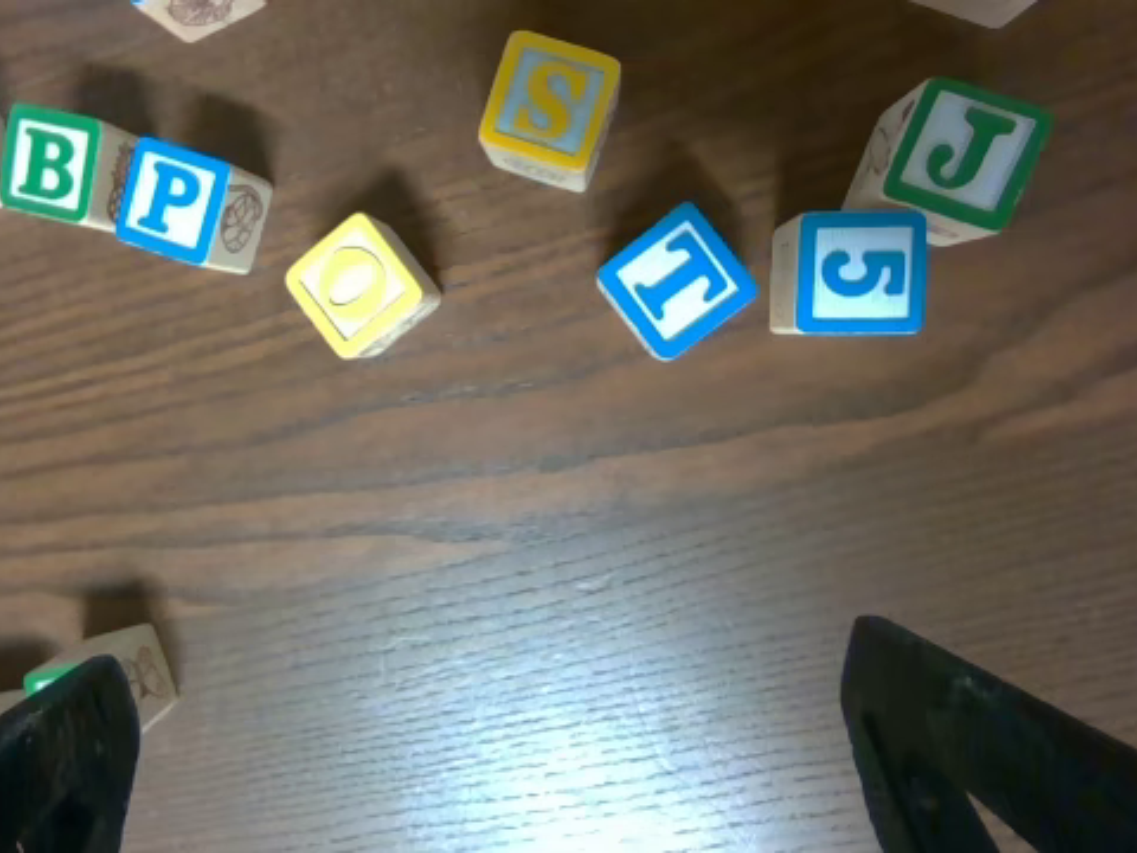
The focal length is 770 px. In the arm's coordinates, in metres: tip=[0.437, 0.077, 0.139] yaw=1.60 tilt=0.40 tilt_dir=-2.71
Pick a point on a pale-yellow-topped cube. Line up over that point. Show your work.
Pale-yellow-topped cube: pixel (363, 287)
Spot straight below the gripper: (544, 509)
Offset right in the picture ~ -0.048 m
Offset up in the picture ~ 0.064 m
Picture right, in the arm's axes = (cos(yaw), sin(yaw)) = (cos(1.60), sin(1.60)) = (-0.029, 1.000)
Picture up, in the arm's axes = (-sin(yaw), cos(yaw)) = (-1.000, -0.029)
Move = offset right * picture right + offset up * picture up = -0.048 * (-0.029, 1.000) + 0.064 * (-1.000, -0.029) = (-0.063, -0.050) m
Target = tip + move = (0.437, 0.077) + (-0.063, -0.050) = (0.374, 0.027) m
Distance to move = sqrt((-0.063)**2 + (-0.050)**2) = 0.080 m
Already lined up (within 0.02 m)? 0.080 >= 0.02, so no
